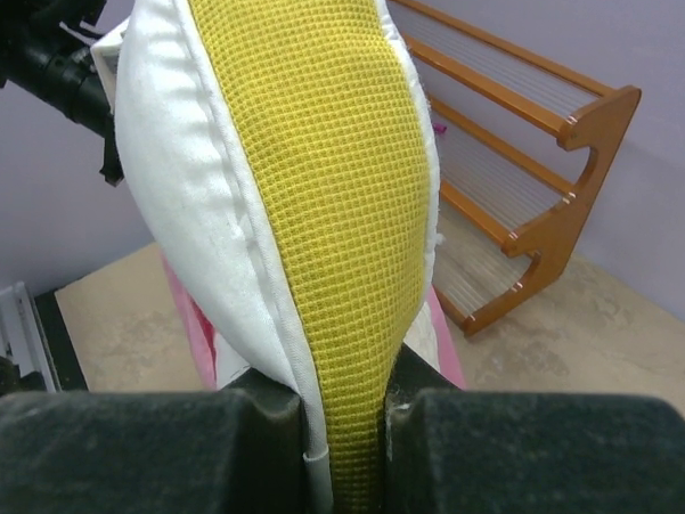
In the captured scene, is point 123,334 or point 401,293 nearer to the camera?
point 401,293

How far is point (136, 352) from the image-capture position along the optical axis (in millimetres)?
650

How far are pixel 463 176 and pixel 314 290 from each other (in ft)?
1.949

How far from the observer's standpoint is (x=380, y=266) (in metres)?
0.080

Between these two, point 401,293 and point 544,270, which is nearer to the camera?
point 401,293

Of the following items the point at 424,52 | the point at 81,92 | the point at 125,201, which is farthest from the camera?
the point at 125,201

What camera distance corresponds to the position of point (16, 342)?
26.41 inches

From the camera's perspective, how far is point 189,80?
8.0cm

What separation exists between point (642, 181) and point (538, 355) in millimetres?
258

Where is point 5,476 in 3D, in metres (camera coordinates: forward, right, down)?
(0.031, -0.024, 0.015)

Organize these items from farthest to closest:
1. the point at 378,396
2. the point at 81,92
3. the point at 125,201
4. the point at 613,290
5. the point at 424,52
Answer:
the point at 125,201, the point at 613,290, the point at 424,52, the point at 81,92, the point at 378,396

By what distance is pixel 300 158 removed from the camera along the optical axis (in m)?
0.077

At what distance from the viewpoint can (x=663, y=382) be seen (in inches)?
21.64

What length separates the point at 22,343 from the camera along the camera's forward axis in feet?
2.193

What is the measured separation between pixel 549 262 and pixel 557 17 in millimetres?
307

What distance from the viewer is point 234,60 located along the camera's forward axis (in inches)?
3.08

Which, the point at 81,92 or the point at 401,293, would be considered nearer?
the point at 401,293

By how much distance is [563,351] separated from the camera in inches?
23.25

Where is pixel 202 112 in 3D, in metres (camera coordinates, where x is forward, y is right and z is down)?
(0.080, -0.025, -0.026)

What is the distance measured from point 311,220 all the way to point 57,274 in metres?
0.839

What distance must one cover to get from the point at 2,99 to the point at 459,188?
1.991 feet

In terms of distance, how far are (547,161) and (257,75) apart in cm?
59.9

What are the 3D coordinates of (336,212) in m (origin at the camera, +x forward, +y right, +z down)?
(0.077, -0.001, -0.008)
